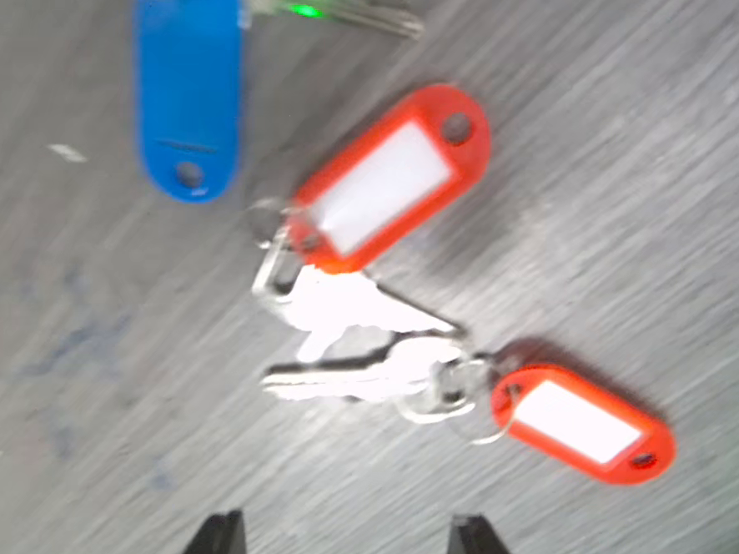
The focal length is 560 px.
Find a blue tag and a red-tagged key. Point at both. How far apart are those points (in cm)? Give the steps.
Blue tag: pixel (188, 27), depth ≈ 11.2 cm
Red-tagged key: pixel (415, 159), depth ≈ 11.6 cm
Difference across the image ≈ 5.2 cm
Depth difference = 11.6 − 11.2 = 0.4 cm
Total distance = √(difference across the image² + depth difference²) = √(5.2² + 0.4²) = 5.2 cm
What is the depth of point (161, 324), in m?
0.143
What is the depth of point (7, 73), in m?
0.122
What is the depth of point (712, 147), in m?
0.112
